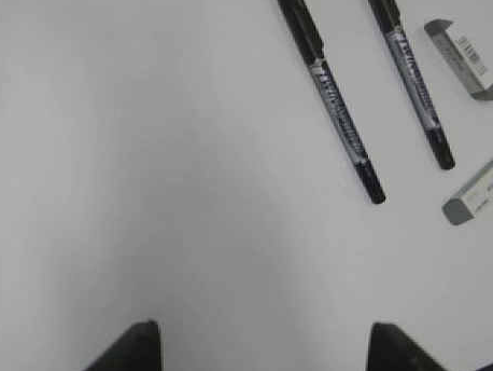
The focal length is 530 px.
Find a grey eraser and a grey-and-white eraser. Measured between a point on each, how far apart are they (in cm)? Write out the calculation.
Grey eraser: pixel (473, 197), depth ~ 32.9 cm
Grey-and-white eraser: pixel (453, 44), depth ~ 31.9 cm
Gap in the image plane ~ 9.2 cm
Depth gap = 32.9 - 31.9 = 1.0 cm
Total distance = sqrt(gap in the image plane**2 + depth gap**2) = sqrt(9.2**2 + 1.0**2) = 9.3 cm
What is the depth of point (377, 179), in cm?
31.3
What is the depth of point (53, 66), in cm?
27.0
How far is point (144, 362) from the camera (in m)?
0.10
